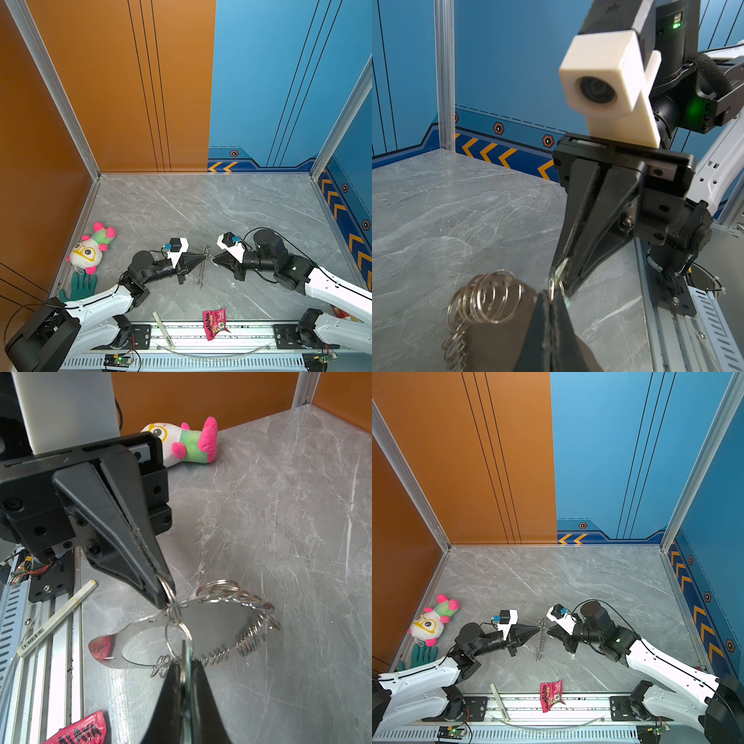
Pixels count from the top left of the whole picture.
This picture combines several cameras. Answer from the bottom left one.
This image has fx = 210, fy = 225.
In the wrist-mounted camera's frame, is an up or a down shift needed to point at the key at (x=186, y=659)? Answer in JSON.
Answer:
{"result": "up"}
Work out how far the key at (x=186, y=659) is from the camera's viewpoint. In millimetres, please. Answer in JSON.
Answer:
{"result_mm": 81}
